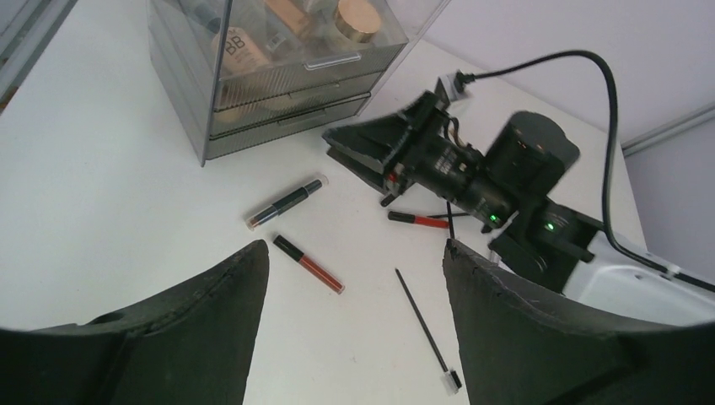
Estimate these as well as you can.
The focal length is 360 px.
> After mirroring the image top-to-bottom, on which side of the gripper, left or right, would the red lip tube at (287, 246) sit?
Left.
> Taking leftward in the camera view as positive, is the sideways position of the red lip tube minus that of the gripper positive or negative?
Positive.
